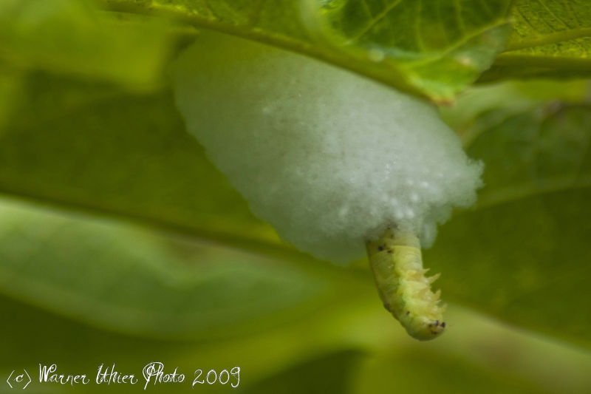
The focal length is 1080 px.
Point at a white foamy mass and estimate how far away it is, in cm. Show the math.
Position in the image: (320, 145)
Endpoints: (172, 72), (467, 205)
Span in pixels = sqrt((467 - 172)^2 + (205 - 72)^2) = 324 px
Actual span ≈ 3.6 cm
Distance from the camera = focal length * actual span / span in pixels = 1080 * 3.6 / 324 = 12.0 cm
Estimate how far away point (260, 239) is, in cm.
15.9
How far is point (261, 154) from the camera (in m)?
0.123
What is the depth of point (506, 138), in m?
0.151
